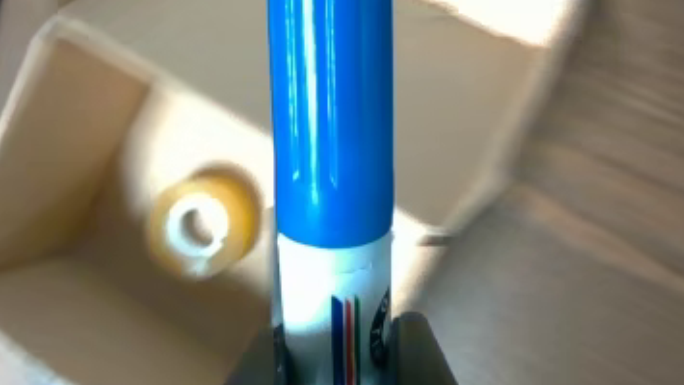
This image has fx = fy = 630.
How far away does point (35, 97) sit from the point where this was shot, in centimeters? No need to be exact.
I'd estimate 28 cm.
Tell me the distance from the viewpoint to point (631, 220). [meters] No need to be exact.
Estimated at 0.32 m.
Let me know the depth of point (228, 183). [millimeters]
Estimated at 353 mm.
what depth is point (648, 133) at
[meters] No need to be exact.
It's about 0.31 m away.
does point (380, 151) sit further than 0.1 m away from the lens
no
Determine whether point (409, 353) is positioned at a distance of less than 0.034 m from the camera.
no
